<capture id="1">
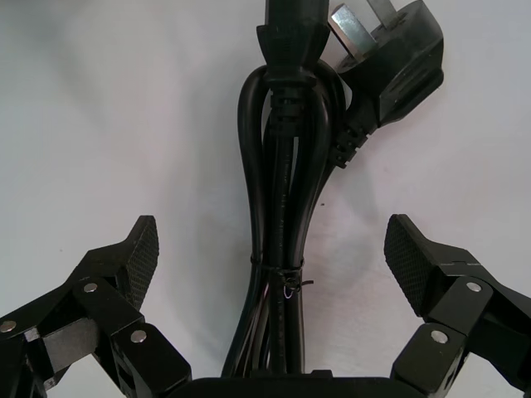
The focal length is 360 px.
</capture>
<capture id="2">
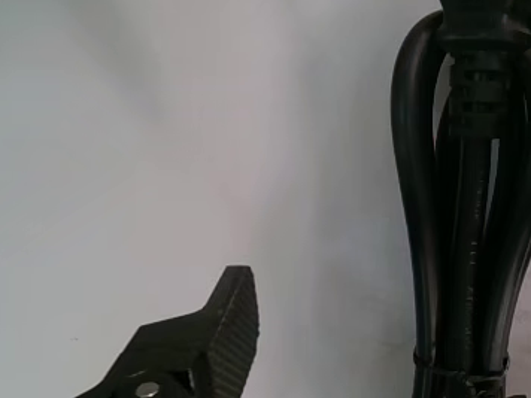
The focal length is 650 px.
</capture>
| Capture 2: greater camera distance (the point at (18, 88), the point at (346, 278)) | point at (18, 88) |
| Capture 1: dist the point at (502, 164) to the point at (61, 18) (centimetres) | 21.8 |
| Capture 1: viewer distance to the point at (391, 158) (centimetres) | 16.4 |
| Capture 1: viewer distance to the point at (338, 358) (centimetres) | 19.1 |
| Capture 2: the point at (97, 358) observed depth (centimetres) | 22.9 |
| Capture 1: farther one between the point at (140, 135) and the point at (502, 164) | point at (140, 135) |
